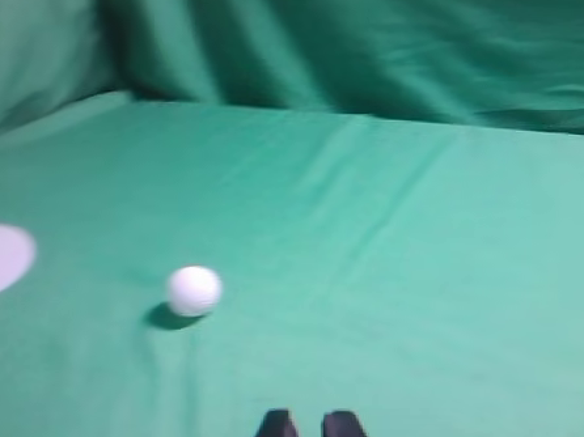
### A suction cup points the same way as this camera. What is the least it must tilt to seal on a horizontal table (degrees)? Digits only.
59

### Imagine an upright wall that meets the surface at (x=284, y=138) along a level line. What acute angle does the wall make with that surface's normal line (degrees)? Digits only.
0

